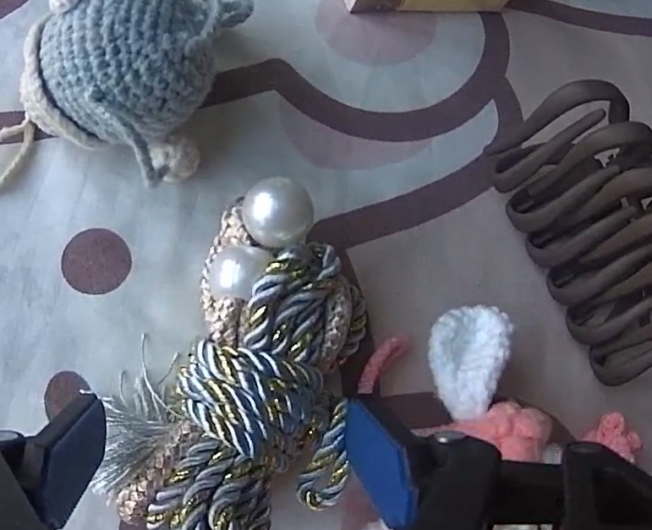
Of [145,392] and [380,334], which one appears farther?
[380,334]

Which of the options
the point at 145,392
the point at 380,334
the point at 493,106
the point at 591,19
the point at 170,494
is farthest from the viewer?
the point at 591,19

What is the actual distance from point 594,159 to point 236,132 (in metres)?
0.118

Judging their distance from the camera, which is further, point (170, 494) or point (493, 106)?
point (493, 106)

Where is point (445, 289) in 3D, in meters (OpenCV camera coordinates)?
(0.040, 0.008, 0.210)

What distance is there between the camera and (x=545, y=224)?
0.205m

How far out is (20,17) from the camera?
0.191 meters

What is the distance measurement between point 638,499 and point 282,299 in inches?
3.86

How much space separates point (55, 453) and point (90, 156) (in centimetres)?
11.6

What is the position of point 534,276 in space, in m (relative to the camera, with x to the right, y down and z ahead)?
(0.076, 0.004, 0.222)

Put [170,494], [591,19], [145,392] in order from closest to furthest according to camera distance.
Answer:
[170,494], [145,392], [591,19]

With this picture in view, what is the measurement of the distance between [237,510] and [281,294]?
0.180 ft

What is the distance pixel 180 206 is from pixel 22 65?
0.075 m

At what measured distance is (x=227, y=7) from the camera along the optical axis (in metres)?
0.180

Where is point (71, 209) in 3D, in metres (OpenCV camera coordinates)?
(-0.078, -0.017, 0.182)

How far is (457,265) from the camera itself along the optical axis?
21.4cm

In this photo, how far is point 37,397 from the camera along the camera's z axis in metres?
0.167

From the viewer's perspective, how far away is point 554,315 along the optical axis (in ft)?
0.724

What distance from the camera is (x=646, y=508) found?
0.081 m

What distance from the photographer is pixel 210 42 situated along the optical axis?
16.3cm

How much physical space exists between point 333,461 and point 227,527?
0.034 metres

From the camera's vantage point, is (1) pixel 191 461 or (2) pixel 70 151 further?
(2) pixel 70 151

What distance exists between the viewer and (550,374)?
0.705 feet
